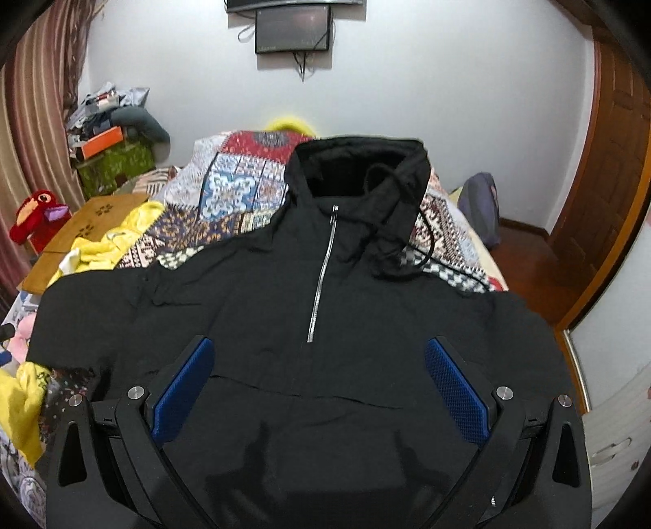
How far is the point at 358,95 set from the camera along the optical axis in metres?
1.123

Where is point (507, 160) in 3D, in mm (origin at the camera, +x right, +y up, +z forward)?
(1258, 718, 1186)

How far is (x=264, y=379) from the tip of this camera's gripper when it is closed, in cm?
12.0

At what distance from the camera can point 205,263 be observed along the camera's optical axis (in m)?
0.341

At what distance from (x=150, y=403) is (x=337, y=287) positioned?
0.899 ft

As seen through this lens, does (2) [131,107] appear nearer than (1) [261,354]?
No

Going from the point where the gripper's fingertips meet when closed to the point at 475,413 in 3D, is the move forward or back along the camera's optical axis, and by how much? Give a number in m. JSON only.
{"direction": "back", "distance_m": 0.071}

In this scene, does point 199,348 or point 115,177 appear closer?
point 199,348

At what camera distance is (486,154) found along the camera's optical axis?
1.207 m

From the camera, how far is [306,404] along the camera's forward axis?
200 millimetres

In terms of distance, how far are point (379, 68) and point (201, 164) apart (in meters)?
1.101

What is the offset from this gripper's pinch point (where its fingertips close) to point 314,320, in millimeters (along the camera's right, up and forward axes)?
(-5, -22, 150)

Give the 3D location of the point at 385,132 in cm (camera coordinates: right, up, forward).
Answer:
(39.3, 78.7, 125.3)

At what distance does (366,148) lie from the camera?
0.375 metres

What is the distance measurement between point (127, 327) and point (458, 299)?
0.473 meters

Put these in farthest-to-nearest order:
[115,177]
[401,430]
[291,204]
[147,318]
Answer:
[115,177] → [291,204] → [147,318] → [401,430]

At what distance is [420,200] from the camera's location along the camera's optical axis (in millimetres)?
355

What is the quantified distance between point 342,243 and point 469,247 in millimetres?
339

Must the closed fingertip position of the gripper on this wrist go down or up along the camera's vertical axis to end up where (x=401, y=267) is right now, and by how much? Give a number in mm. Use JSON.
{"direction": "up", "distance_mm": 38}

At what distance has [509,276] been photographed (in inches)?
44.69

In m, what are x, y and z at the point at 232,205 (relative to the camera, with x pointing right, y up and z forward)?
(-0.201, 0.149, 0.552)

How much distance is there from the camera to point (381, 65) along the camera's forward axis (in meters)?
0.976

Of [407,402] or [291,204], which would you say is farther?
[291,204]

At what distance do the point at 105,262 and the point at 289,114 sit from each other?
126.3 cm

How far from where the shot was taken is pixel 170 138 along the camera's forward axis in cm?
133.8

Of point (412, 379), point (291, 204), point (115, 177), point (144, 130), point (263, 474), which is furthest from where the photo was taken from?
point (144, 130)

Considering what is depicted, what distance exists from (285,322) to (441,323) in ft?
0.658
